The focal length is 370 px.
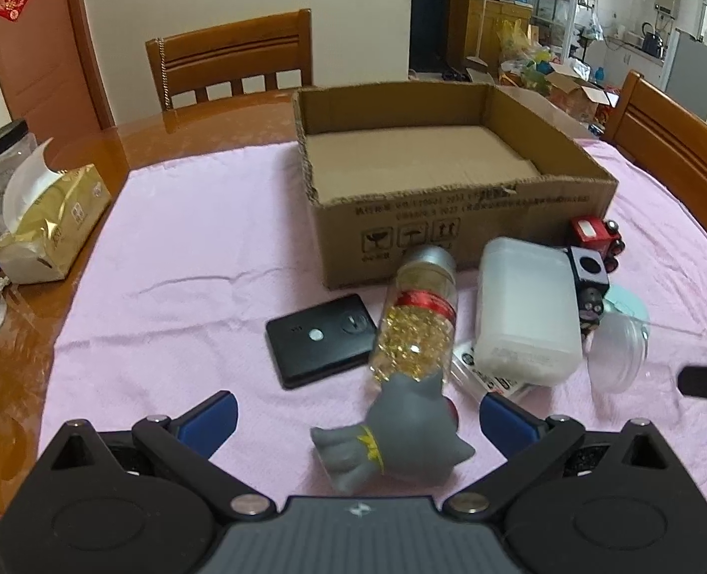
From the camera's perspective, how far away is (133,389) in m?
0.210

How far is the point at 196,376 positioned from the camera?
218 mm

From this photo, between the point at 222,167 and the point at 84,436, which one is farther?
the point at 222,167

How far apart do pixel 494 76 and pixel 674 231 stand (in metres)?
3.660

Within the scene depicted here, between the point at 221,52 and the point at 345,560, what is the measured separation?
0.918 metres

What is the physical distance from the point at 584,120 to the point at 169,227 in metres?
3.385

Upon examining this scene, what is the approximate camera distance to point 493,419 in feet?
0.394

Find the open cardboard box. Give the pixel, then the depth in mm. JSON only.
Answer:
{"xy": [464, 221], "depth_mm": 241}

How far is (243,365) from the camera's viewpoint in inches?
8.84

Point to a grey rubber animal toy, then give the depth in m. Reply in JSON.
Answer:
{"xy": [394, 433], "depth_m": 0.157}

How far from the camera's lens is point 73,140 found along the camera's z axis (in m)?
1.376

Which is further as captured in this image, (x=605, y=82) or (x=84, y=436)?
(x=605, y=82)

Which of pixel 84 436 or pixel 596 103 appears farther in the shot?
pixel 596 103

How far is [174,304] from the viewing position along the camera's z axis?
259mm

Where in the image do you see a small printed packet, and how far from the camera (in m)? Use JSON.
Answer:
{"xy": [489, 378], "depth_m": 0.205}

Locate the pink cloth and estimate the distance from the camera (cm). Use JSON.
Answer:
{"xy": [189, 271], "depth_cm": 28.2}

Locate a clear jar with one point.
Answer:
[618, 356]

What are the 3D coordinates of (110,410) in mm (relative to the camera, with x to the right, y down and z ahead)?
(-162, 79, 199)

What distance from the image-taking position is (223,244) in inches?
11.87

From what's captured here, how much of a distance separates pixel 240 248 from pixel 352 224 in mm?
117

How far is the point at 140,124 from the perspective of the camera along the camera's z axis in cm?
53.7

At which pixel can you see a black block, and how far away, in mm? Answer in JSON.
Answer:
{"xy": [589, 266], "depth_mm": 223}

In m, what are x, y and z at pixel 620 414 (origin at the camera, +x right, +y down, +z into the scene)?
(0.179, 0.083, 0.190)
